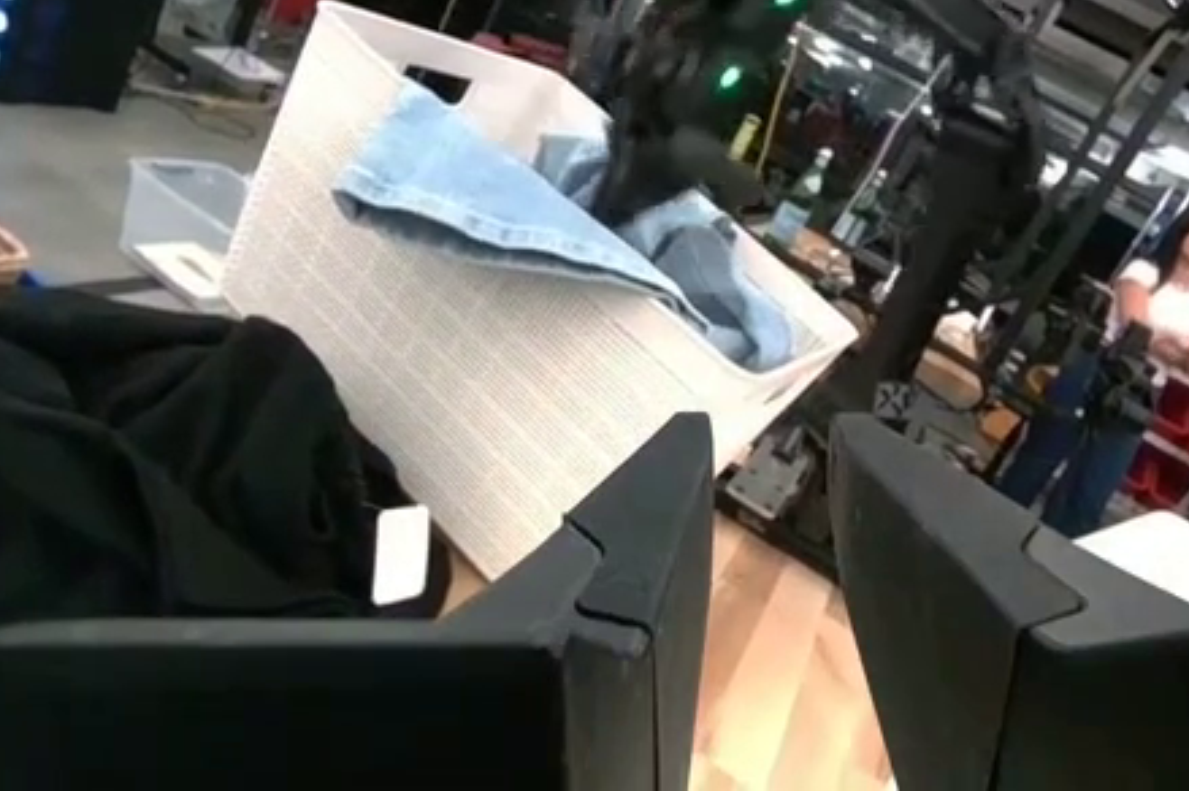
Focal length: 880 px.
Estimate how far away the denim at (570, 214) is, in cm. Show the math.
Actual size ≈ 24.3 cm
Endpoints: (368, 139), (751, 282)
Apparent size = √((751 − 368)² + (282 − 139)²) = 409 px
Distance from the camera = focal length × actual size / apparent size = 880 × 24.3 / 409 = 52.3 cm
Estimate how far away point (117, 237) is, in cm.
278.2
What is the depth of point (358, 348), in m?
0.576
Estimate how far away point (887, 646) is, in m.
0.083
